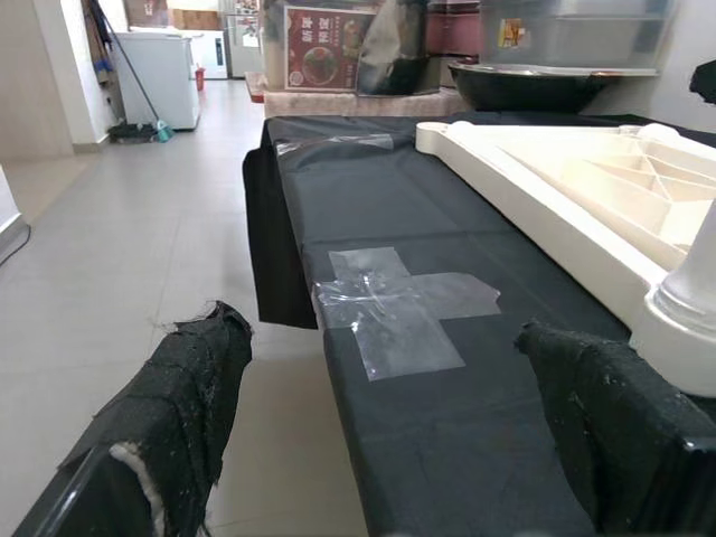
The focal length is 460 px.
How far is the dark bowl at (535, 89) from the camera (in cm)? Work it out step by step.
Physical size: about 29.5 cm
Edges: (457, 86), (599, 92)
Size in the image = sqrt((599 - 457)^2 + (92 - 86)^2) = 142 px
Distance from the camera = focal length * physical size / size in the image = 460 * 29.5 / 142 = 95.6 cm
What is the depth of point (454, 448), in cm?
20.2
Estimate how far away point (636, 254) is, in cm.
30.6
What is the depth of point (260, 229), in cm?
98.9
